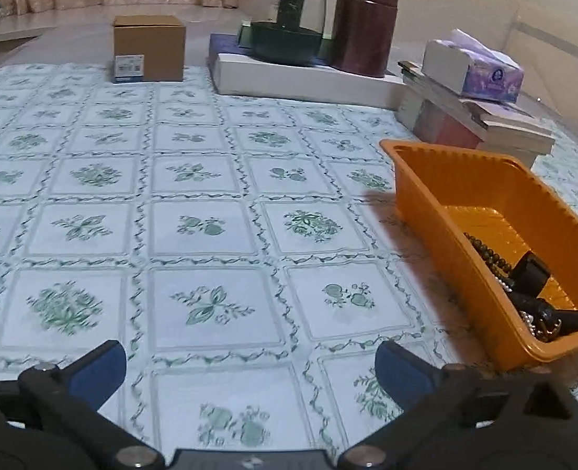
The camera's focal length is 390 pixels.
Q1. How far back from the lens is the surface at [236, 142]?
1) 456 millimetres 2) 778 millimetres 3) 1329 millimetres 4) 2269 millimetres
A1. 1)

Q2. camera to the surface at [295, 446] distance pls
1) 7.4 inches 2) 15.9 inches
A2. 1)

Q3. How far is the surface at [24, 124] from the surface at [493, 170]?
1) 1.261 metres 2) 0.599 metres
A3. 2)

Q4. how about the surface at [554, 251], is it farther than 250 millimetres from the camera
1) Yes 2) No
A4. 1)

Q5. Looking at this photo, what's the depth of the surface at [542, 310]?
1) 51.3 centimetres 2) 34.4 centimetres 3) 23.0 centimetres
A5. 3)

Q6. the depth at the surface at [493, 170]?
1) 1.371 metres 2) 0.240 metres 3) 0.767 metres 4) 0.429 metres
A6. 4)

